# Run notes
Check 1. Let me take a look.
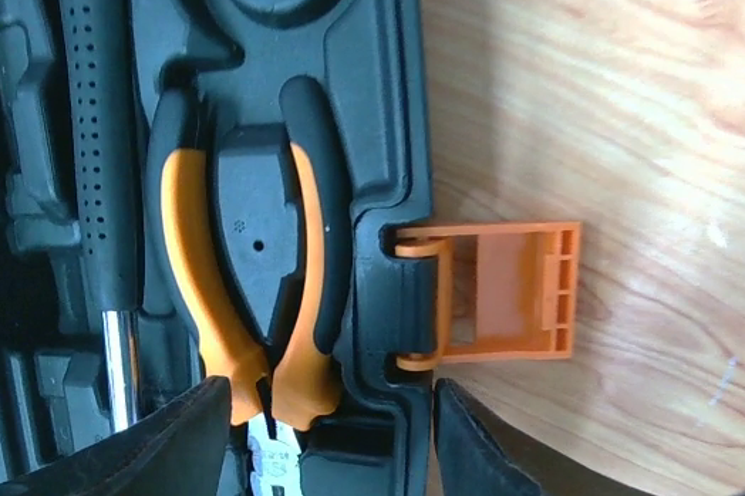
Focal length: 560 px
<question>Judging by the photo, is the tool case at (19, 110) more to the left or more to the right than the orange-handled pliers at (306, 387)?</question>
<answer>Left.</answer>
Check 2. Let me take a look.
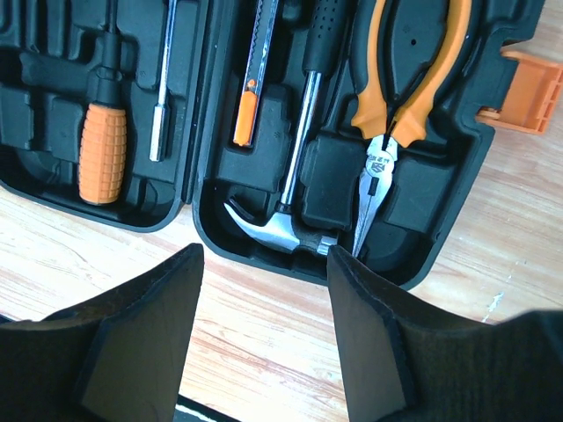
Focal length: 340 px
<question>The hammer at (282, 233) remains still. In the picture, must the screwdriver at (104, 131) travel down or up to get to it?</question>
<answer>Down.</answer>
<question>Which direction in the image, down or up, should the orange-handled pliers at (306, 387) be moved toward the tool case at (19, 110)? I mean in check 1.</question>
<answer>Up.</answer>
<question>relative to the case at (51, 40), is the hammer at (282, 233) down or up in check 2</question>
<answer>Down.</answer>
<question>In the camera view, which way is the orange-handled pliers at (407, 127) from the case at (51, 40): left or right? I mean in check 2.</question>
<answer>Right.</answer>
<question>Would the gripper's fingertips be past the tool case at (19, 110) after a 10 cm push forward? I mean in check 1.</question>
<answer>Yes.</answer>
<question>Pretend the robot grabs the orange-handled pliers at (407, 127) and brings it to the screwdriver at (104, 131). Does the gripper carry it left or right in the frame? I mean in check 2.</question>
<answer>Left.</answer>
